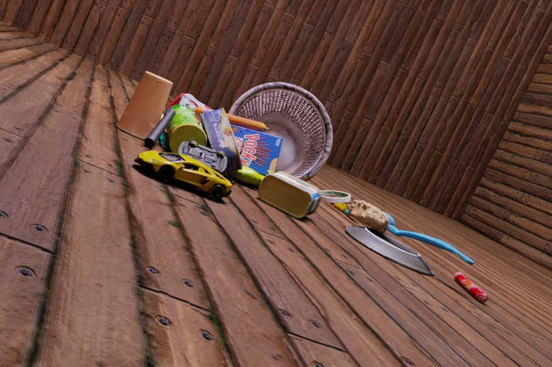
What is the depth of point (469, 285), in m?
1.056
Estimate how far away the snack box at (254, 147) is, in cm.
118.5
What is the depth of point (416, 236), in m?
1.063
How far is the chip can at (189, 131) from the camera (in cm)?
118.0
